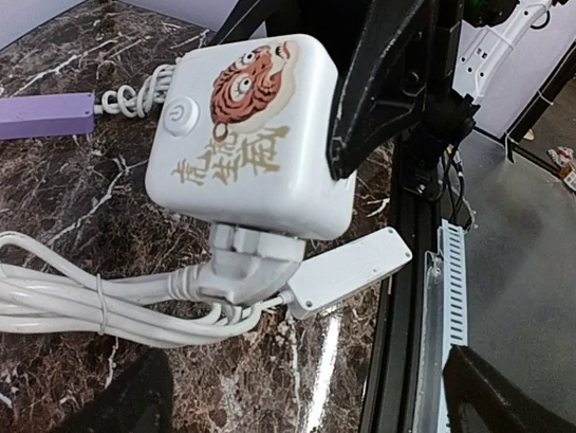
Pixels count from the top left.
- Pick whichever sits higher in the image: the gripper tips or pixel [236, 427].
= the gripper tips
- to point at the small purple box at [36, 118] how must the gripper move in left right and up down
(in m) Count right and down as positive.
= (-0.341, -0.013)
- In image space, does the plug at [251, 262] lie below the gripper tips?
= no
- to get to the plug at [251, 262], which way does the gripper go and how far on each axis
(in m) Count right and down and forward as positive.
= (-0.022, -0.016, 0.032)
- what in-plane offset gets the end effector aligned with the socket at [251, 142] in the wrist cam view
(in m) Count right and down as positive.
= (-0.019, -0.056)
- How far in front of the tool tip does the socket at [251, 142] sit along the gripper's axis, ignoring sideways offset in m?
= 0.032
